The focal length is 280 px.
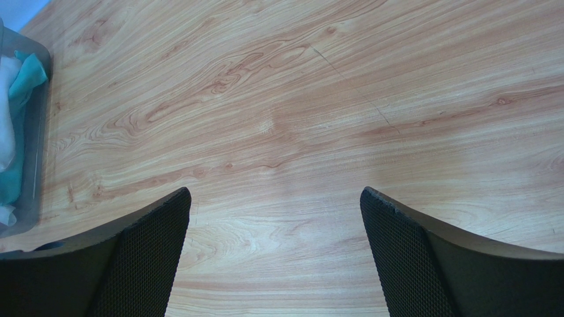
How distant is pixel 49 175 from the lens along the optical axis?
21.88 inches

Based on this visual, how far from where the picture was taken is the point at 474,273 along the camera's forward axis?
0.06 m

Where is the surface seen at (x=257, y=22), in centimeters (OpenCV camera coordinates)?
(-2.4, -15.7, 32.8)

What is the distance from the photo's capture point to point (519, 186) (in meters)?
0.20

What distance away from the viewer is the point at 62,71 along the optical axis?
55.5 centimetres

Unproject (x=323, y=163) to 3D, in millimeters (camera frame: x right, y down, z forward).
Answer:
(44, 5, 277)

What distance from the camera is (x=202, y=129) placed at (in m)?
0.36

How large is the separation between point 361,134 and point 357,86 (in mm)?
46

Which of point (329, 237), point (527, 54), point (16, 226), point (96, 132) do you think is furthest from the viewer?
point (16, 226)

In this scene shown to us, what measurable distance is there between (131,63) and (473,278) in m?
0.50

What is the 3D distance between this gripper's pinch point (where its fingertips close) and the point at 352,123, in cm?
14.4

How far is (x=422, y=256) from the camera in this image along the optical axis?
0.283 ft

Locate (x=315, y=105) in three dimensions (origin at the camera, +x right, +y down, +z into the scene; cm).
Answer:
(3.7, -5.2, 28.5)

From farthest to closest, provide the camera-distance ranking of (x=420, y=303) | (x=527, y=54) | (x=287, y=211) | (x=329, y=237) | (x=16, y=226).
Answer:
(x=16, y=226) > (x=287, y=211) > (x=329, y=237) > (x=527, y=54) > (x=420, y=303)

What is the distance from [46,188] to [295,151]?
1.810 feet

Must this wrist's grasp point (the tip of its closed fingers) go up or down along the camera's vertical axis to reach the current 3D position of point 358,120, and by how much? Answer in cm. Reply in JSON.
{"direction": "up", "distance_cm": 5.2}

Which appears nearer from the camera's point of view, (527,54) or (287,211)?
(527,54)

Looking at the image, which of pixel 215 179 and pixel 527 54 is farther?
pixel 215 179

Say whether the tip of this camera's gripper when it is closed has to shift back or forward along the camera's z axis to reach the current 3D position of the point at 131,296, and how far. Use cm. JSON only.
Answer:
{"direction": "back", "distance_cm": 6.1}

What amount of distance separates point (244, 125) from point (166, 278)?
0.750 feet

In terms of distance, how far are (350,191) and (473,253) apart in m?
0.20

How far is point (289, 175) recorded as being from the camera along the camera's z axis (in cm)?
29.5

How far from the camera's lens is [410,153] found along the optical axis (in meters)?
0.24

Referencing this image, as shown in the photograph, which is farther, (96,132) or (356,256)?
(96,132)

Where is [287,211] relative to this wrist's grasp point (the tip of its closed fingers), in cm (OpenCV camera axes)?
(0.9, 3.8, 14.4)

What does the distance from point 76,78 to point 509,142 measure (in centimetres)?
64.9

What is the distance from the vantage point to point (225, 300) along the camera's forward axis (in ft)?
1.07
